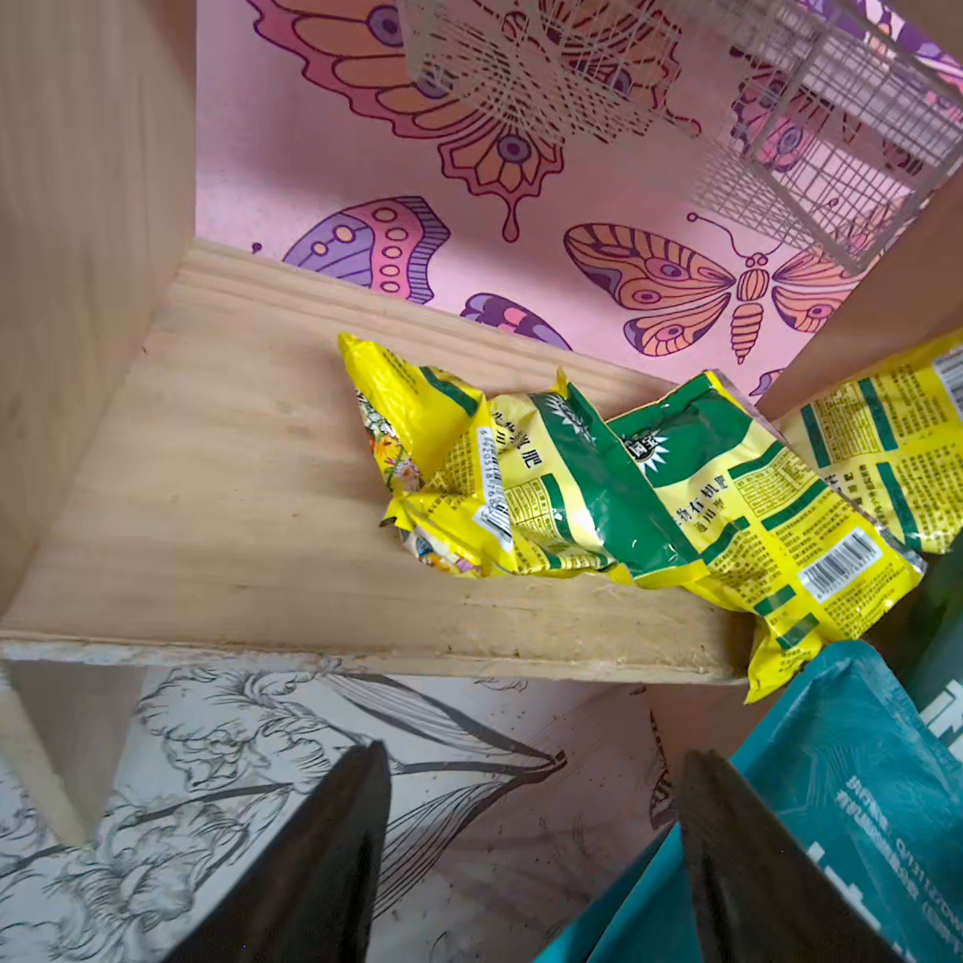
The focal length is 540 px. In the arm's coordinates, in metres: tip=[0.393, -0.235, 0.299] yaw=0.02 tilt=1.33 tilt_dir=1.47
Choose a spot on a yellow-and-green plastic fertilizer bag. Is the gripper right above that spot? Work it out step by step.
Yellow-and-green plastic fertilizer bag: at (494, 469)
Spot straight below the gripper: (421, 880)
Gap right in the picture ≈ -0.007 m, after correcting for the viewing angle (in raw pixels, the point is right of the landing spot)
Gap up in the picture ≈ 0.086 m
Picture right, in the arm's axes = (cos(yaw), sin(yaw)) = (cos(0.02), sin(0.02)) = (1.000, 0.020)
Picture up, in the arm's axes = (-sin(yaw), cos(yaw)) = (-0.020, 1.000)
Move = gap right × picture right + gap up × picture up = -0.007 × (1.000, 0.020) + 0.086 × (-0.020, 1.000) = (-0.009, 0.086) m
Goal = tip + move = (0.393, -0.235) + (-0.009, 0.086) = (0.384, -0.149) m
Length of the move = √((-0.009)² + 0.086²) = 0.086 m
Lined up (within 0.02 m)? 0.086 ≥ 0.02, so no
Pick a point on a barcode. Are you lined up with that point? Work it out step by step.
Barcode: at (847, 559)
Spot straight below the gripper: (421, 880)
Gap right in the picture ≈ 0.165 m
Gap up in the picture ≈ 0.117 m
Picture right, in the arm's axes = (cos(yaw), sin(yaw)) = (cos(0.02), sin(0.02)) = (1.000, 0.020)
Picture up, in the arm's axes = (-sin(yaw), cos(yaw)) = (-0.020, 1.000)
Move = gap right × picture right + gap up × picture up = 0.165 × (1.000, 0.020) + 0.117 × (-0.020, 1.000) = (0.163, 0.120) m
Goal = tip + move = (0.393, -0.235) + (0.163, 0.120) = (0.556, -0.115) m
Length of the move = √(0.163² + 0.120²) = 0.202 m
Lined up (within 0.02 m)? 0.202 ≥ 0.02, so no
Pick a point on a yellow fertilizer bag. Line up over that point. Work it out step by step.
Yellow fertilizer bag: at (944, 432)
Spot straight below the gripper: (421, 880)
Gap right in the picture ≈ 0.198 m
Gap up in the picture ≈ 0.161 m
Picture right, in the arm's axes = (cos(yaw), sin(yaw)) = (cos(0.02), sin(0.02)) = (1.000, 0.020)
Picture up, in the arm's axes = (-sin(yaw), cos(yaw)) = (-0.020, 1.000)
Move = gap right × picture right + gap up × picture up = 0.198 × (1.000, 0.020) + 0.161 × (-0.020, 1.000) = (0.195, 0.165) m
Goal = tip + move = (0.393, -0.235) + (0.195, 0.165) = (0.588, -0.070) m
Length of the move = √(0.195² + 0.165²) = 0.255 m
Already lined up (within 0.02 m)? 0.255 ≥ 0.02, so no
